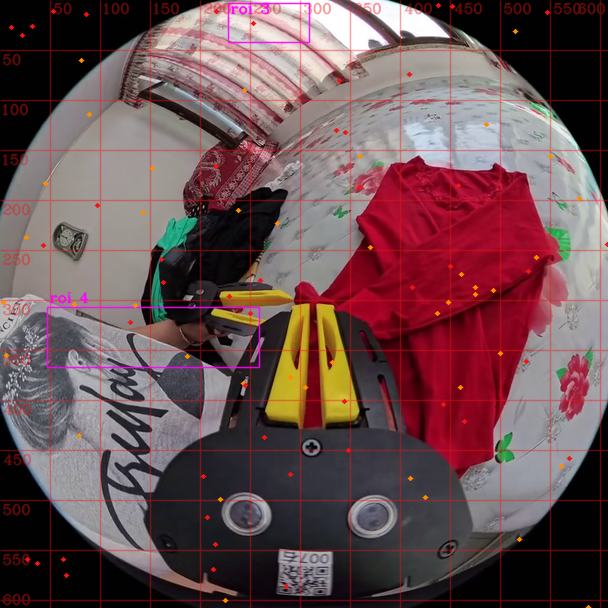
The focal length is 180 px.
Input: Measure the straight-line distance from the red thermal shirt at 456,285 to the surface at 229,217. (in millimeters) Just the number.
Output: 1029
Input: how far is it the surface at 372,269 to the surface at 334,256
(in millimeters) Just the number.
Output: 127
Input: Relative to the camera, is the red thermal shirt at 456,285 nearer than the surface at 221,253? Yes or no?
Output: Yes.
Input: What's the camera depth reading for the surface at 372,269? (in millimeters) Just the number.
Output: 352
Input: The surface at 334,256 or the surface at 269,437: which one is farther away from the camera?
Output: surface at 334,256
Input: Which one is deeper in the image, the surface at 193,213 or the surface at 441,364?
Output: surface at 193,213
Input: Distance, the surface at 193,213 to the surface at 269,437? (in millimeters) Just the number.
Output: 2708
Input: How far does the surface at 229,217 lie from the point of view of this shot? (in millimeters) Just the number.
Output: 860
